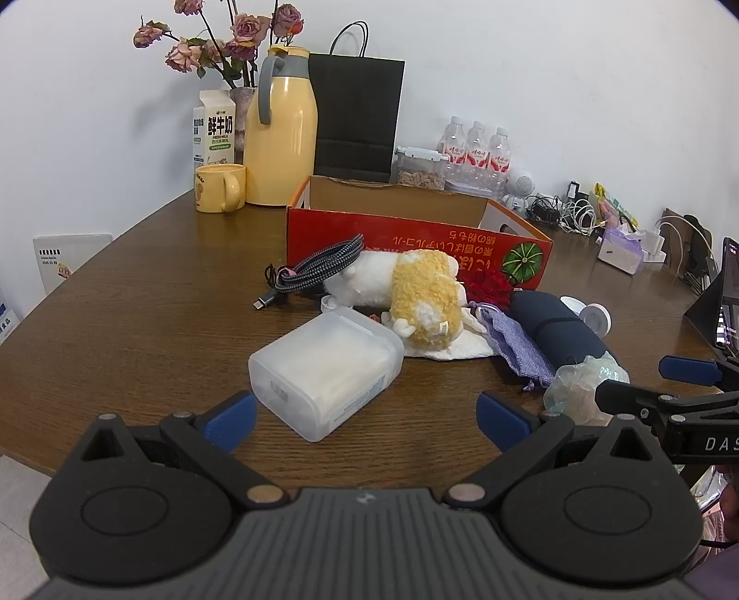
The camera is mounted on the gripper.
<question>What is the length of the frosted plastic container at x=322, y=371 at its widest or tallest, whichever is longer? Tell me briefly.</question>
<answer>Probably 3.6 inches.</answer>
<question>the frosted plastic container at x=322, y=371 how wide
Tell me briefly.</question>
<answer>Somewhere near 2.5 inches.</answer>
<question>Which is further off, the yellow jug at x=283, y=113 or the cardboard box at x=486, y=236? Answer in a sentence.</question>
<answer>The yellow jug, it's more distant.</answer>
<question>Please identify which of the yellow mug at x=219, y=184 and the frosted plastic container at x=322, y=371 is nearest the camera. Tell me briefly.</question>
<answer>Should be the frosted plastic container.</answer>
